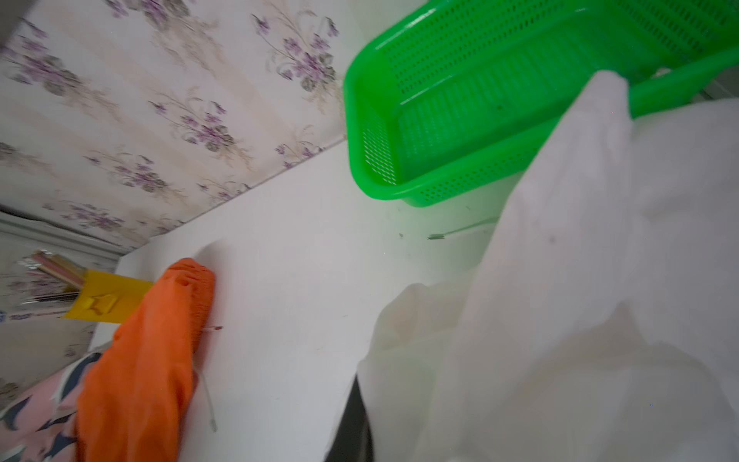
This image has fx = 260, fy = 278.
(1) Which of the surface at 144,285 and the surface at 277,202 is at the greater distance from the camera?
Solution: the surface at 144,285
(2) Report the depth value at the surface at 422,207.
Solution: 35.1 cm
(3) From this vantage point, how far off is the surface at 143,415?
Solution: 39.5 cm
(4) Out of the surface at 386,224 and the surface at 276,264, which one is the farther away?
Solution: the surface at 276,264
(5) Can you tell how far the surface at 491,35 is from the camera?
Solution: 36.4 cm
